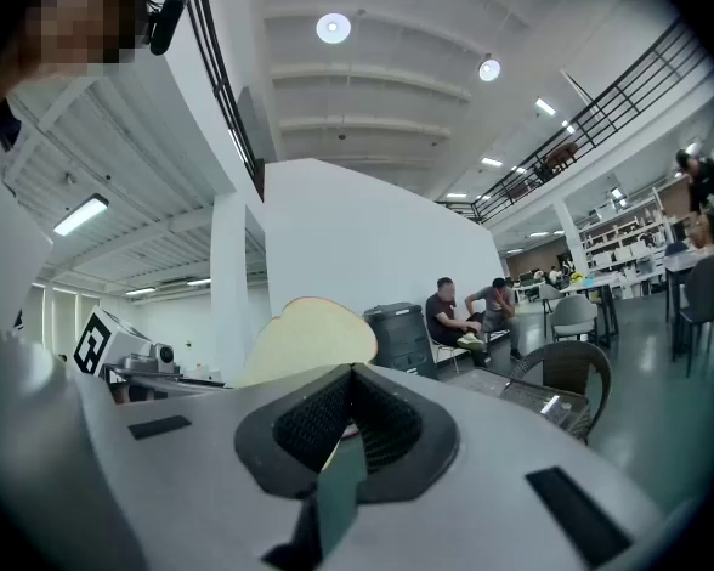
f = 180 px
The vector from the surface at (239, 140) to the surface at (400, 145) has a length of 5.21 meters.
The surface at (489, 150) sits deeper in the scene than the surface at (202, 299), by 0.61 meters.
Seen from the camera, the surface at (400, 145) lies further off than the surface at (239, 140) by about 3.26 meters.
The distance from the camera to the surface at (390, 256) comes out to 2.53 meters.
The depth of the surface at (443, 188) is 6.46 meters.
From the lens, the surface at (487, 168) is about 5.43 meters away.
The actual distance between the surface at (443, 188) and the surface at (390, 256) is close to 6.06 meters.
